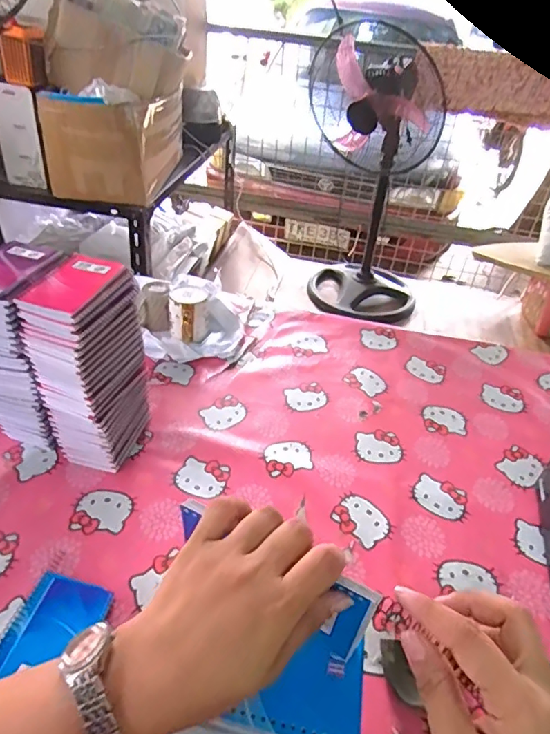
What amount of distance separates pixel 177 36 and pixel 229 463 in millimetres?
1018

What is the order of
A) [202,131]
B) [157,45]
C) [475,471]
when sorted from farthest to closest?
[202,131] > [157,45] > [475,471]

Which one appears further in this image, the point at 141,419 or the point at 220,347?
the point at 220,347

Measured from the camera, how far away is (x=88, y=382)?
25.95 inches

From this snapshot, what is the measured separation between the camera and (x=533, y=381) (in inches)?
39.68

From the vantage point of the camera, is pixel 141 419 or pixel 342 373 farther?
pixel 342 373

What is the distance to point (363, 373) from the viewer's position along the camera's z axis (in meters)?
0.993

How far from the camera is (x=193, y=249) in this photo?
1.525 m

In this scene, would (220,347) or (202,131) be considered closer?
(220,347)

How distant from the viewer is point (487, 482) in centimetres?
80.4

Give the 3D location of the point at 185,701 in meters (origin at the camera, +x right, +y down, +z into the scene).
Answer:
(-0.045, 0.167, 0.248)

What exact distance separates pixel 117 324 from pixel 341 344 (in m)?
0.522

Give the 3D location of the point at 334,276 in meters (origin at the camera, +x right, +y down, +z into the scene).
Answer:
(0.231, -0.348, 1.921)

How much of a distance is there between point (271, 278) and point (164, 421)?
110.1 centimetres

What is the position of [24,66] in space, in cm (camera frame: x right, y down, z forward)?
(-53.0, -63.6, 105.3)

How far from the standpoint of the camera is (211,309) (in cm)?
101.7

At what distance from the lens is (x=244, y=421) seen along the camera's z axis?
0.873m

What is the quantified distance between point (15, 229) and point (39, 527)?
1.038 m

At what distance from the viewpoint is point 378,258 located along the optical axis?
6.631ft

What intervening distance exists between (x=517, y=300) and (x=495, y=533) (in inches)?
54.28

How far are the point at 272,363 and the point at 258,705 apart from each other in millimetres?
722

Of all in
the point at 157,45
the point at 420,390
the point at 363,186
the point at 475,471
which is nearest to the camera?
the point at 475,471

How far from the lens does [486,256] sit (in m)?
1.676
